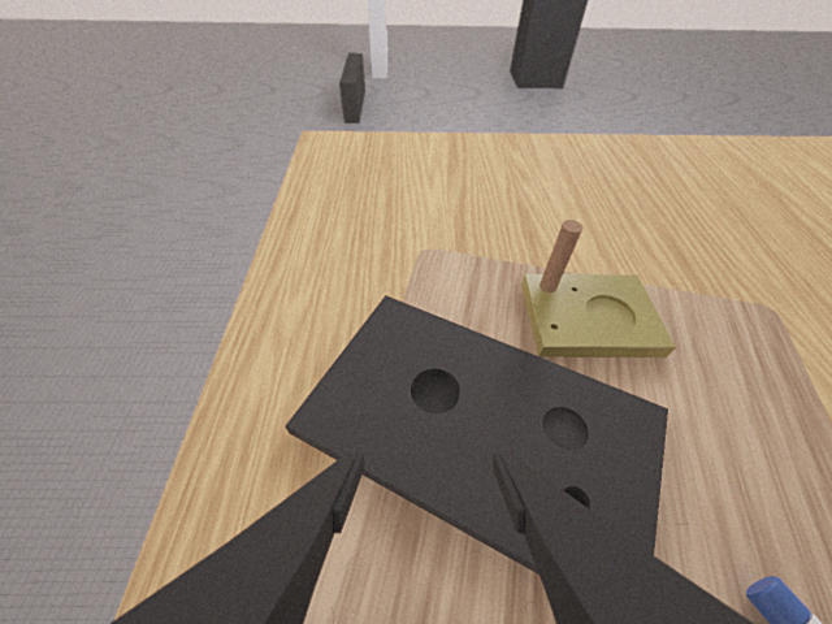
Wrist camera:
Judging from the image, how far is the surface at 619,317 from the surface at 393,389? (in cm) 16
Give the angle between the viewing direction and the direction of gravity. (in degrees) 40
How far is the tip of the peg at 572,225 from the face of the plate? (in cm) 5
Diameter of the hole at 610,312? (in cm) 3
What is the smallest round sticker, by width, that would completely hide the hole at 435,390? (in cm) 3
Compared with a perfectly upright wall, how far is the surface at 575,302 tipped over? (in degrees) 90
